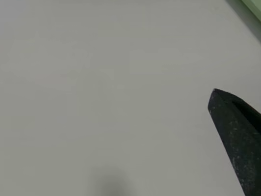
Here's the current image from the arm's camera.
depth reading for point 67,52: 12 in.
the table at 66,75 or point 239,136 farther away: The table at 66,75.
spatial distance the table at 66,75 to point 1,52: 3 in.
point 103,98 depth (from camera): 10 in.
